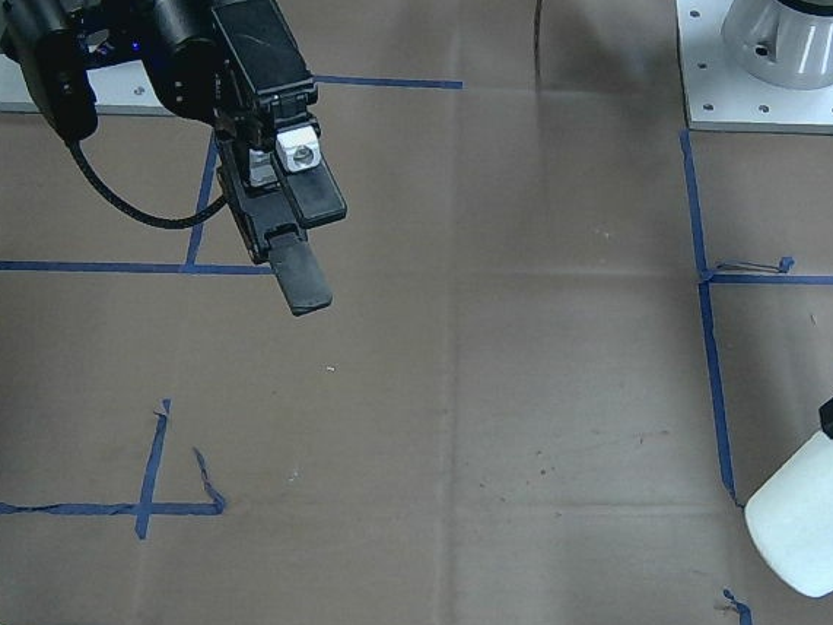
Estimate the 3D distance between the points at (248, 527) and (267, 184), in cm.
40.3
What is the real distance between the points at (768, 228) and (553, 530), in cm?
39.1
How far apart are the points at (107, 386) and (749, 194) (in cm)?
64.3
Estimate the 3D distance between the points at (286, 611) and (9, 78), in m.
0.65
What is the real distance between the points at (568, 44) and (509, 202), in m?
0.22
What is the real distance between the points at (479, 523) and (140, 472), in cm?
29.1
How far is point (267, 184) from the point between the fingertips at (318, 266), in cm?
6.1
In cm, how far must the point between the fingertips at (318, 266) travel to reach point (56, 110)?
15.9
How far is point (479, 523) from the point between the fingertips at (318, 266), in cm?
40.3
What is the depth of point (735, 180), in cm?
104.3
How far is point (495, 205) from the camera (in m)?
1.01
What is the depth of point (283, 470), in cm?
86.4
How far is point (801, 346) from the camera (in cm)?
95.1
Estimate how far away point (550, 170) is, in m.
1.04
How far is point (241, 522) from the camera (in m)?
0.84
